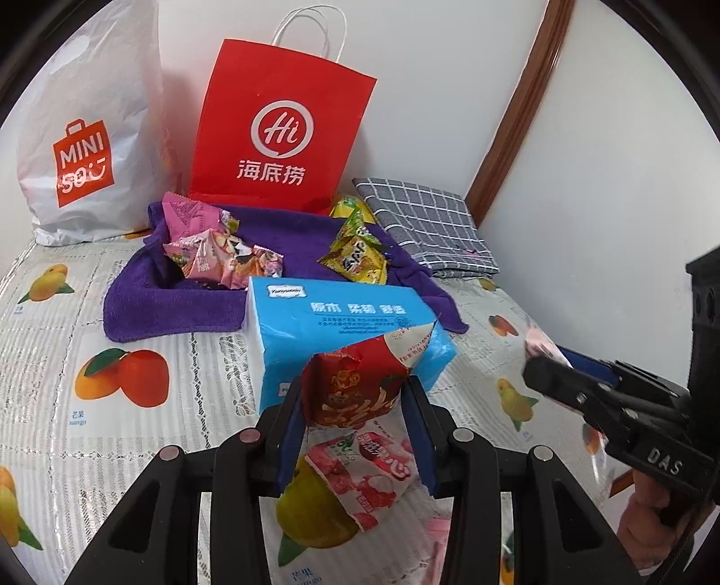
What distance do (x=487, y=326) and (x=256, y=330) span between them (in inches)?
13.59

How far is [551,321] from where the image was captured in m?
0.571

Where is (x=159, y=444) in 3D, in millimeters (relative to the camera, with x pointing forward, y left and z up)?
(126, 121, -82)

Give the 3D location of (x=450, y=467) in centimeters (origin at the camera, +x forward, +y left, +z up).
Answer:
(6.9, -2.8, -4.6)

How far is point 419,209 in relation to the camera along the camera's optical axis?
543 millimetres

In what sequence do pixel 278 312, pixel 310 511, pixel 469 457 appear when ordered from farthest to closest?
pixel 278 312 → pixel 310 511 → pixel 469 457

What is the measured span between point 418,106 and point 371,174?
19.1cm

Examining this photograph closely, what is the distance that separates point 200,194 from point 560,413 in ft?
1.881

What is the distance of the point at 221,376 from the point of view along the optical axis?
18.4 cm

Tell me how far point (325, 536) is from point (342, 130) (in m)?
0.445

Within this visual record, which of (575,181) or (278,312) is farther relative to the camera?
(575,181)

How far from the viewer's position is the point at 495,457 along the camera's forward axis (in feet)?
0.211

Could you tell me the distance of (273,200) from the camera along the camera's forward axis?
1.205 ft

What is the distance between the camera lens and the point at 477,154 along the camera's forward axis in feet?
1.983

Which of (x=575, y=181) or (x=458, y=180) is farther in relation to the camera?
(x=458, y=180)

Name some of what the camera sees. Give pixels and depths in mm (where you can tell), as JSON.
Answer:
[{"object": "blue tissue pack", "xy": [341, 328], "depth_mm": 181}, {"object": "pink-and-white packet", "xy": [364, 477], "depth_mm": 143}, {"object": "fruit-print tablecloth", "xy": [112, 405]}, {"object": "purple towel", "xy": [281, 247]}, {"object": "red snack packet", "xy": [360, 386], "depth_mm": 100}]

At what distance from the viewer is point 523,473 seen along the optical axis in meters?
0.062

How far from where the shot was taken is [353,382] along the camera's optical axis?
0.098 meters
